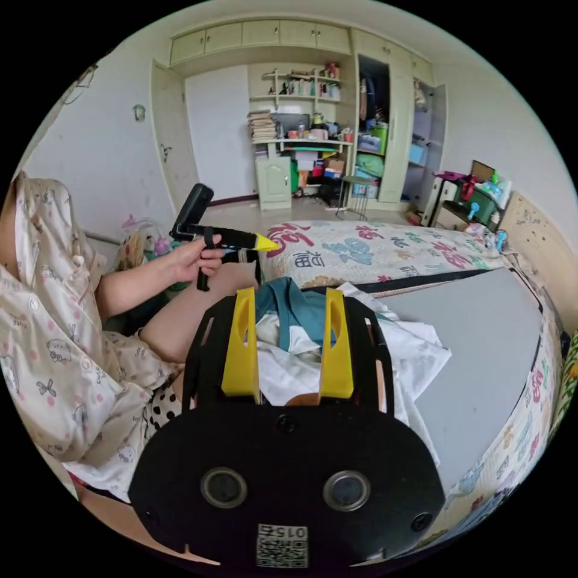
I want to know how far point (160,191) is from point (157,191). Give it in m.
0.06 m
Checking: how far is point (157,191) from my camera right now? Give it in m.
1.52 m
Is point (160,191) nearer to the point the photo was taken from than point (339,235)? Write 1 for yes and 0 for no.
0
